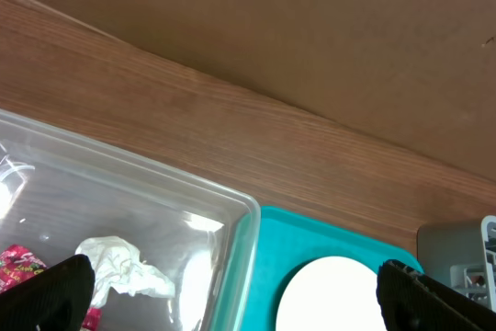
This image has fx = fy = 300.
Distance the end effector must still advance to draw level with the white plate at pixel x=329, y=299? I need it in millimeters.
217 millimeters

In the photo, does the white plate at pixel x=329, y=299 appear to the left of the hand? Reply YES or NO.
NO

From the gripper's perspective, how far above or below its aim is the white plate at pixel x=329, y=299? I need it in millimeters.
273 millimeters down

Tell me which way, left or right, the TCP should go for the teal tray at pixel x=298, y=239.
right

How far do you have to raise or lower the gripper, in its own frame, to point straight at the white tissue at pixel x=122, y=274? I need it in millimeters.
168 millimeters down

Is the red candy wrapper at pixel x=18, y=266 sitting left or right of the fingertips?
left

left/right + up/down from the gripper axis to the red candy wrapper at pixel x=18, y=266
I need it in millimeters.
225 millimeters left, then 154 millimeters down

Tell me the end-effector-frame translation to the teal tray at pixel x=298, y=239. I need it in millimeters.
88 millimeters right, then 212 millimeters down, then 269 millimeters forward

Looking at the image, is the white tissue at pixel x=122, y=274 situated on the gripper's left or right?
left

